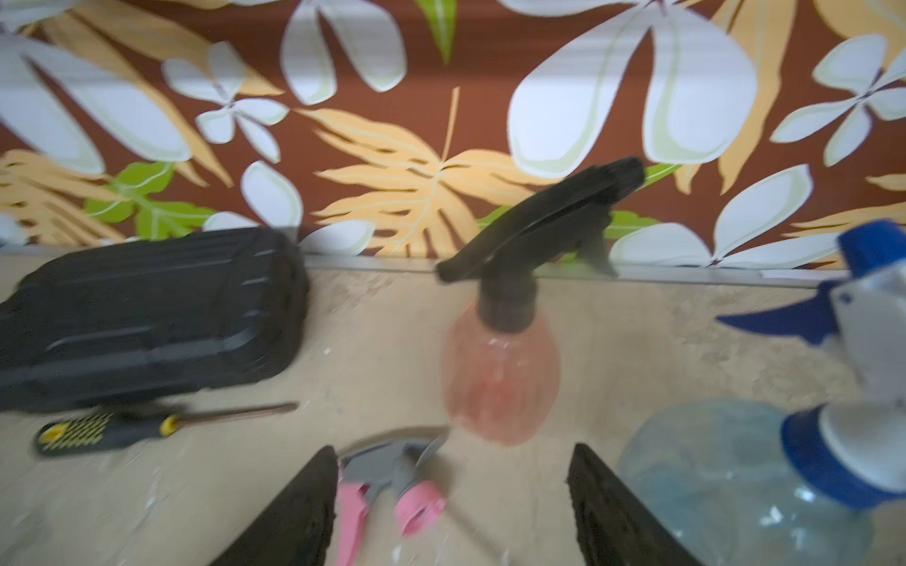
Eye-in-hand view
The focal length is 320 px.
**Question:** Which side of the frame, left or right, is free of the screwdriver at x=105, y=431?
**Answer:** Right

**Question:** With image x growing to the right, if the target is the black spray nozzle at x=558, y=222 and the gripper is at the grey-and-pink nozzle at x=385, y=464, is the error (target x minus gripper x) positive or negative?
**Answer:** Positive

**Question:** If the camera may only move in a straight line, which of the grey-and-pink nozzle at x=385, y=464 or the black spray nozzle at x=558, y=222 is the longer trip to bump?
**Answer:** The grey-and-pink nozzle

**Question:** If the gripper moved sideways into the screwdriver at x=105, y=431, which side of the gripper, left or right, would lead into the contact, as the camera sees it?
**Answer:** Left

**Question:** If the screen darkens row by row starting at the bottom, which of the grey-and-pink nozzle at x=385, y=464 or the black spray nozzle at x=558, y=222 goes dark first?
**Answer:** The grey-and-pink nozzle

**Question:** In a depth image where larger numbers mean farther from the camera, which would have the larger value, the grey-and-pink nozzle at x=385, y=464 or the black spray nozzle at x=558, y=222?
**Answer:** The grey-and-pink nozzle

